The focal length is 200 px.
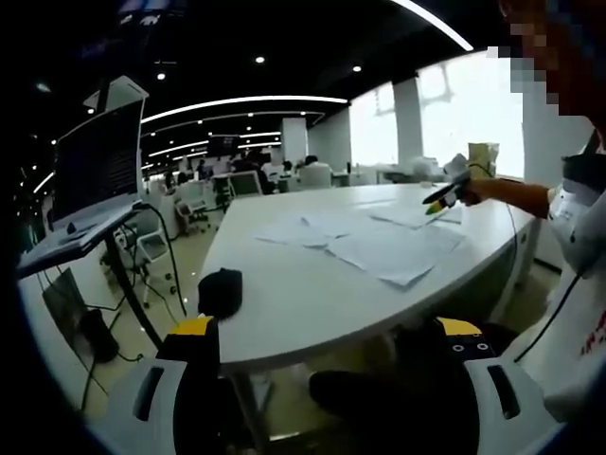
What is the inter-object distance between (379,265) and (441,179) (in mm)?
2863

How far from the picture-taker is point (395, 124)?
10.945 feet

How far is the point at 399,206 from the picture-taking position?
0.736 metres

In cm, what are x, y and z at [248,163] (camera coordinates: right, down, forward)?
(-89.0, -78.3, 221.4)

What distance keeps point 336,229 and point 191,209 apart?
3.406 m

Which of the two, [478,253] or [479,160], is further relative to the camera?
[479,160]

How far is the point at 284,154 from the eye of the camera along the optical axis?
225.36 inches

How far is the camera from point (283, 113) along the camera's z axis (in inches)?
196.79

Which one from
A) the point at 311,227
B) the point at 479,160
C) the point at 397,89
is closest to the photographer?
the point at 311,227

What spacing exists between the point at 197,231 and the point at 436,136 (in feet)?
14.774

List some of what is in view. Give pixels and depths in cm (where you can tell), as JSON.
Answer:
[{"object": "laptop stand", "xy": [80, 227]}, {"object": "papers", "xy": [378, 242], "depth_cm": 41.0}, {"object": "white desk", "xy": [284, 304], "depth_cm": 23.3}]

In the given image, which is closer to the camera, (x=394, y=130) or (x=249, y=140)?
(x=394, y=130)

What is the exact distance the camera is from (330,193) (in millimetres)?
1115

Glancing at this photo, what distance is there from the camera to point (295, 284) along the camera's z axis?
27.6 centimetres

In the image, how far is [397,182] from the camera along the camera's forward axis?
126.06 inches

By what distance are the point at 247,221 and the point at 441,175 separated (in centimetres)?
283.5

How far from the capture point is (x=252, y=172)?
215.0cm

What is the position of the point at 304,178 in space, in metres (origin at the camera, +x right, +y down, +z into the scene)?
(-0.276, -0.773, 3.044)
